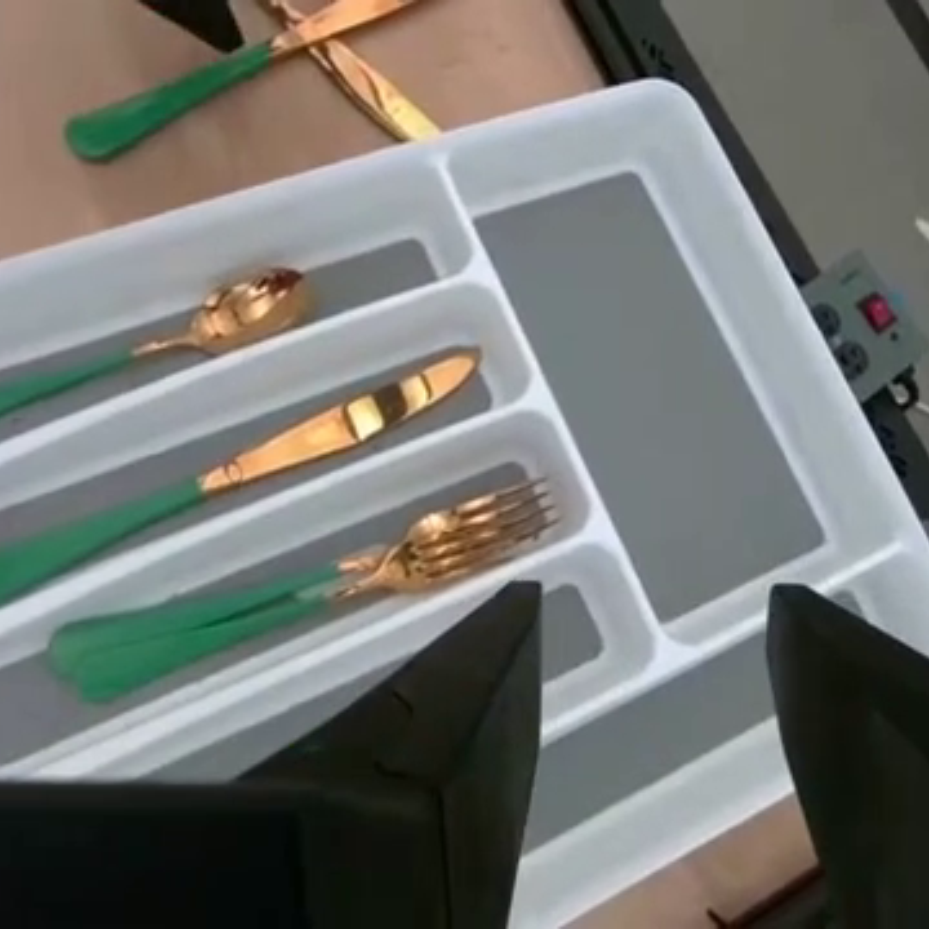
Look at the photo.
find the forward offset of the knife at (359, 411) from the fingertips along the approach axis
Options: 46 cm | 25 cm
25 cm
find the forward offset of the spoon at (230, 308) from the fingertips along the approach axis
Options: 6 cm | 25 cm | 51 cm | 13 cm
25 cm
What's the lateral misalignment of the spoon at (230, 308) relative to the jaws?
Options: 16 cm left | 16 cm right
16 cm left
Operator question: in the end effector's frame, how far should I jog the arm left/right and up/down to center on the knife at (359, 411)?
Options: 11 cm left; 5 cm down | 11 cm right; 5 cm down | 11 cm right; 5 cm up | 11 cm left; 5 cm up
11 cm left; 5 cm down
